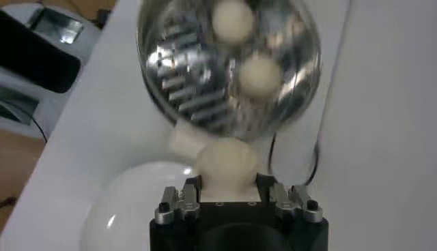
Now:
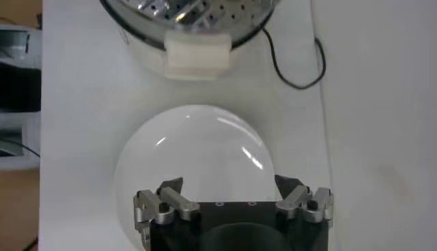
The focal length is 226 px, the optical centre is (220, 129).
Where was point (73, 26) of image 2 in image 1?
[117, 59]
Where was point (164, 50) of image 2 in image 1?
[174, 130]
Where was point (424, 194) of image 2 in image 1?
out of view
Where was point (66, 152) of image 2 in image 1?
[61, 162]
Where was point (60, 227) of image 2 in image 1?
[23, 226]
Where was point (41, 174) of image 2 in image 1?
[32, 173]
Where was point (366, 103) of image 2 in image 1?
[338, 220]
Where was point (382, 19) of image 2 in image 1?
[380, 150]
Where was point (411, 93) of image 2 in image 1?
[383, 226]
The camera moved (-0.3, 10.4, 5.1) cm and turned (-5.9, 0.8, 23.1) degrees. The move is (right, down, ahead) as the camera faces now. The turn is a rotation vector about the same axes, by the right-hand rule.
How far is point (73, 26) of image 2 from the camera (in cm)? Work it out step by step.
Same point in image 1: (117, 59)
Lens distortion: small
With the camera's turn undone = (117, 59) rotated by (5.9, -0.8, -23.1) degrees = (86, 82)
Parallax in y = 82 − 26 = 56 px
Pixels from centre = 82 − 129 = -47 px
Depth = (focal length × move down − pixels from centre × move ahead) ÷ parallax = (226 × 10.4 − (-47) × 5.1) ÷ 56 = (2350.4 − (-239.7)) ÷ 56 = 2590.1 ÷ 56 = 46.3 cm
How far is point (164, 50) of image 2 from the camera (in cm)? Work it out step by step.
Same point in image 1: (174, 130)
Lens distortion: small
With the camera's turn undone = (174, 130) rotated by (5.9, -0.8, -23.1) degrees = (170, 126)
Parallax in y = 126 − 50 = 76 px
Pixels from centre = 126 − 129 = -3 px
Depth = (focal length × move down − pixels from centre × move ahead) ÷ parallax = (226 × 10.4 − (-3) × 5.1) ÷ 76 = (2350.4 − (-15.3)) ÷ 76 = 2365.7 ÷ 76 = 31.1 cm
